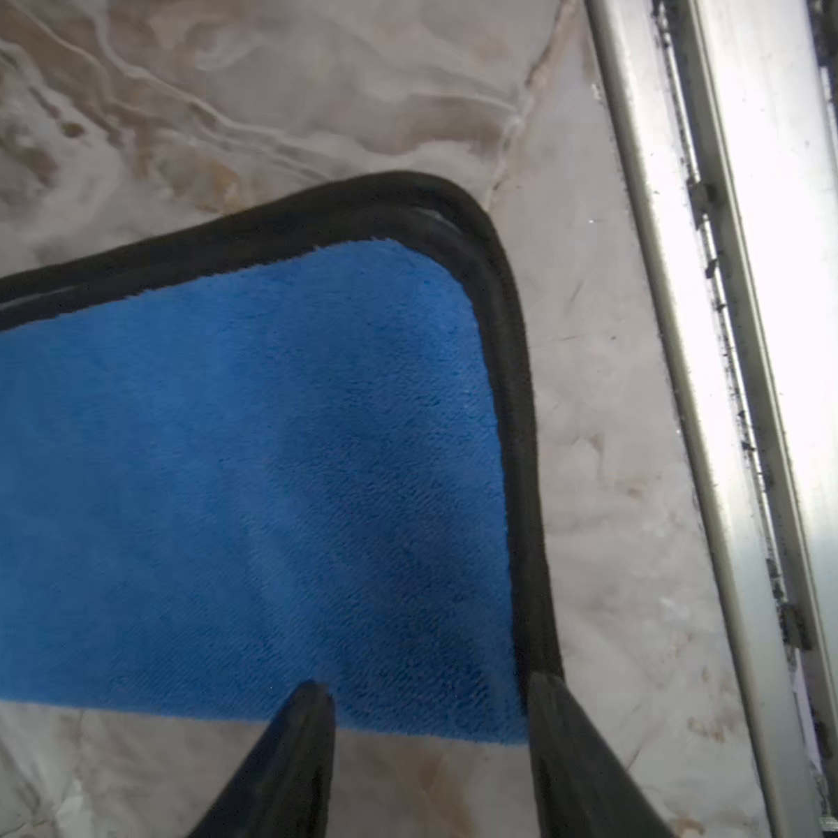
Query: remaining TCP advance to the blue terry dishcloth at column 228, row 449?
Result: 6.8 cm
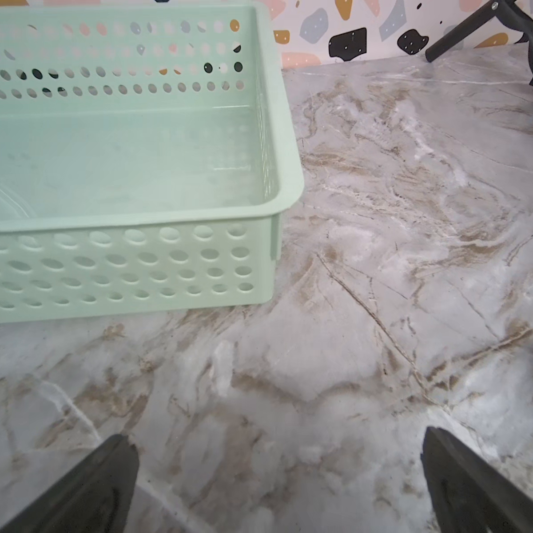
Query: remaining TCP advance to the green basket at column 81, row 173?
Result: 19.8 cm
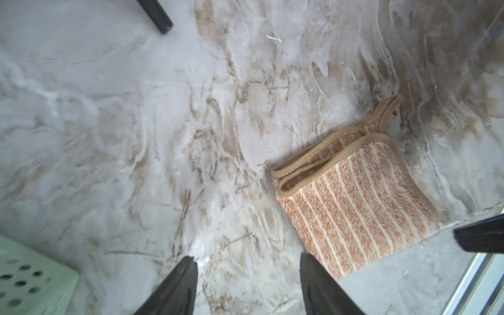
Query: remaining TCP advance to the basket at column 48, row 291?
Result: 4.3 cm
